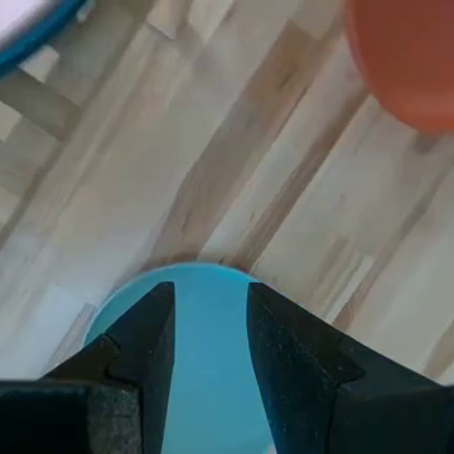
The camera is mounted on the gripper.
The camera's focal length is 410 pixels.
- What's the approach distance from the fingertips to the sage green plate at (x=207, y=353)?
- Around 19.6 cm
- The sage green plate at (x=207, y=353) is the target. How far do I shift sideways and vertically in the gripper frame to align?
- Right by 1.3 cm, down by 16.2 cm
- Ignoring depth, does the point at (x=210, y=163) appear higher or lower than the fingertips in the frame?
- Higher
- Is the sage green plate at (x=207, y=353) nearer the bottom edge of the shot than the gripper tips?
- Yes
